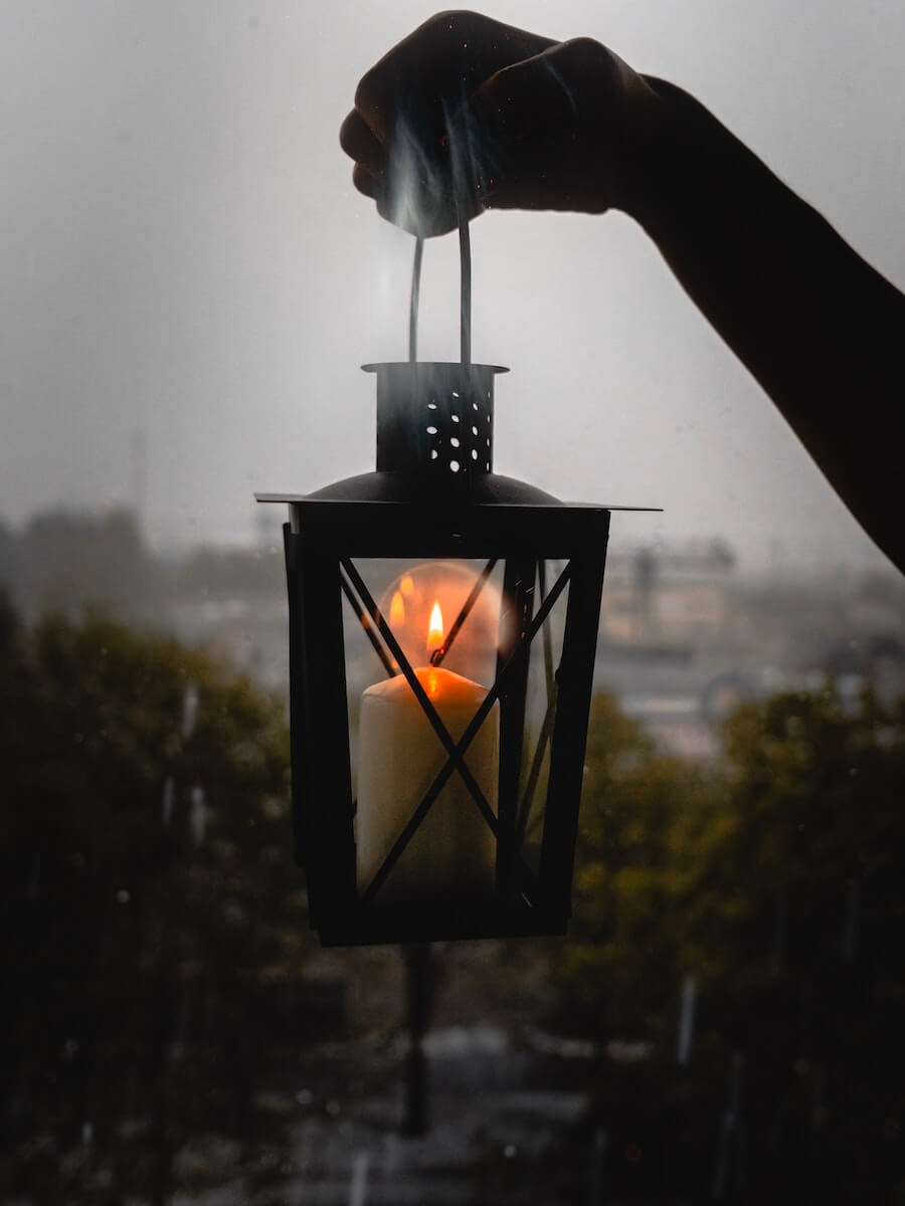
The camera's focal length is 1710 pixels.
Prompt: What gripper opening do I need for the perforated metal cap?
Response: Somewhere near 0.052 m.

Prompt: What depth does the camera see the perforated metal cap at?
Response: About 0.610 m.

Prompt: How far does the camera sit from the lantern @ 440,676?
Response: The lantern @ 440,676 sits about 0.637 m away.

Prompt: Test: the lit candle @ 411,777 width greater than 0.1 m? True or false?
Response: false

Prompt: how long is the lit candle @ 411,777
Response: close to 0.110 m

